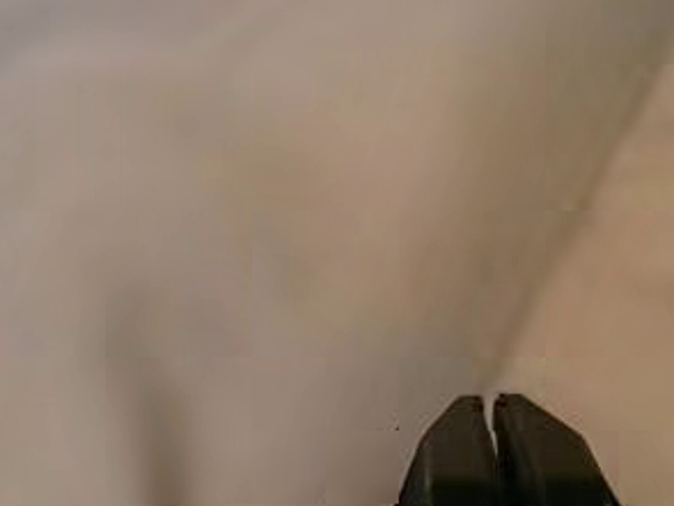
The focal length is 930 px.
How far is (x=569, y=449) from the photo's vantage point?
0.277ft

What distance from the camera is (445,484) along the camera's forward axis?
0.080m

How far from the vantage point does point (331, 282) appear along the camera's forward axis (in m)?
0.119

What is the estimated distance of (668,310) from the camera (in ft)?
0.432

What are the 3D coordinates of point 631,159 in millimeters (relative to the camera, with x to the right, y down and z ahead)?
(49, -16, 154)

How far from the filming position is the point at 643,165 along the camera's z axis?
15.3 centimetres

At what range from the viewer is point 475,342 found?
0.405 feet

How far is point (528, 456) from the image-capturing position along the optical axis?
8.4 centimetres

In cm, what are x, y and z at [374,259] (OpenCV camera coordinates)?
(0.5, 0.1, 12.1)

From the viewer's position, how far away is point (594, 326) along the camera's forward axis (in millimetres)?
129

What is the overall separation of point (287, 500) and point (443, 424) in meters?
0.022

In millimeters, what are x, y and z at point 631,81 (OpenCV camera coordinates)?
(53, -31, 166)

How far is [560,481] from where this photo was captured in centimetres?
7.9
